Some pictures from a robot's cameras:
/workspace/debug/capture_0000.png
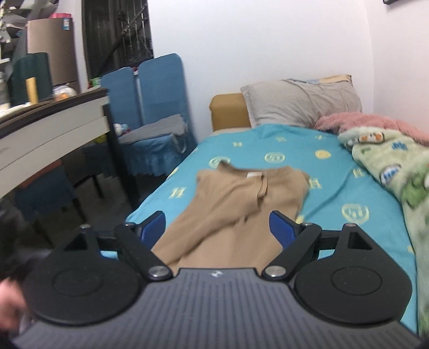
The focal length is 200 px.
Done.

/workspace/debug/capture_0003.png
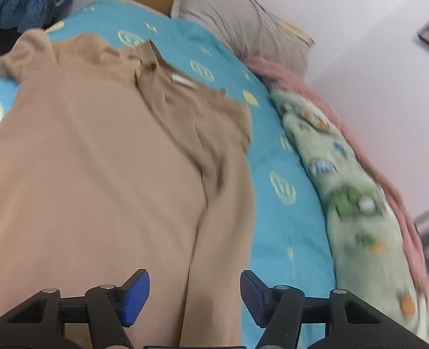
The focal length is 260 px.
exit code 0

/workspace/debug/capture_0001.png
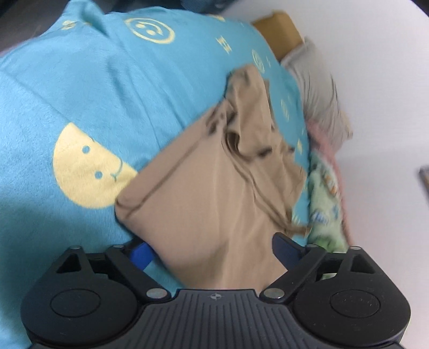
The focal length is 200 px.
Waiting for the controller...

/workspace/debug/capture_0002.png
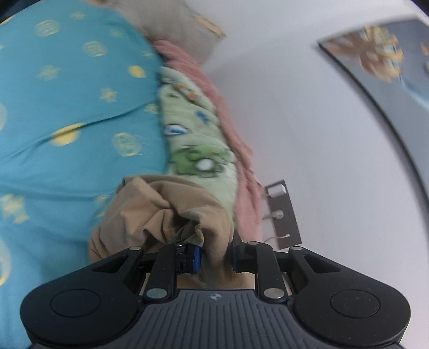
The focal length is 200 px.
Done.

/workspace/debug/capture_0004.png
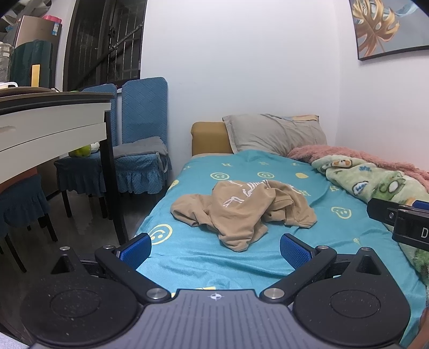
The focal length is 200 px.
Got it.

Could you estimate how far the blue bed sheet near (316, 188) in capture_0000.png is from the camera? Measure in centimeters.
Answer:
49 centimetres.
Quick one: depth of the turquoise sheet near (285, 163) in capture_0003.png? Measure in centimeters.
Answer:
Around 64 centimetres.
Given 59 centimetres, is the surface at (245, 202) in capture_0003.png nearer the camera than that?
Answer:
yes
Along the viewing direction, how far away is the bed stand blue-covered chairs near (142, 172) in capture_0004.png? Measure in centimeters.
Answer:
The depth is 111 centimetres.
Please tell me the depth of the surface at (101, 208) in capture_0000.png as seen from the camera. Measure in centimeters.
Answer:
That's 137 centimetres.
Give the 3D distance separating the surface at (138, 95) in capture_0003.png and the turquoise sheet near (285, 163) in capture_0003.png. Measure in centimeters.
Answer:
40 centimetres or so.
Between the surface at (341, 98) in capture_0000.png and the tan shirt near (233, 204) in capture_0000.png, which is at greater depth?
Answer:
The surface at (341, 98) in capture_0000.png is further.
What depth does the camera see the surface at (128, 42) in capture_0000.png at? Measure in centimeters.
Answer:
Approximately 125 centimetres.
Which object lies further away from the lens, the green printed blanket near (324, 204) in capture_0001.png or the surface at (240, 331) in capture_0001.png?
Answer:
That would be the green printed blanket near (324, 204) in capture_0001.png.
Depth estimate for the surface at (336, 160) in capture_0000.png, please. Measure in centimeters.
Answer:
I'd say 60 centimetres.
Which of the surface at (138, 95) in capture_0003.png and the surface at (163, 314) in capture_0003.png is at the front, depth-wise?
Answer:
The surface at (163, 314) in capture_0003.png is closer to the camera.
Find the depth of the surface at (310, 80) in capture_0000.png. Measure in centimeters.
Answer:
That's 98 centimetres.
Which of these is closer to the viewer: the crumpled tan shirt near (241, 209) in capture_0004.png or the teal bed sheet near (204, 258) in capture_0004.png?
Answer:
The teal bed sheet is nearer the lens.
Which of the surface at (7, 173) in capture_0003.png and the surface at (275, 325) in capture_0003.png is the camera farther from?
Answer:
My answer is the surface at (7, 173) in capture_0003.png.
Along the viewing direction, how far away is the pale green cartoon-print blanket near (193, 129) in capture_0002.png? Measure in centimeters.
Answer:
About 66 centimetres.
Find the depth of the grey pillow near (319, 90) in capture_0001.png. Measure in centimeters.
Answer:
The depth is 87 centimetres.
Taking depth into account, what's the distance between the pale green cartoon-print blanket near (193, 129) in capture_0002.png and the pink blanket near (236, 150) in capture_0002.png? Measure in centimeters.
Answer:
My estimate is 17 centimetres.
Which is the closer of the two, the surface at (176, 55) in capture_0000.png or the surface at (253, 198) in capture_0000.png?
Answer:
The surface at (253, 198) in capture_0000.png sits closer.
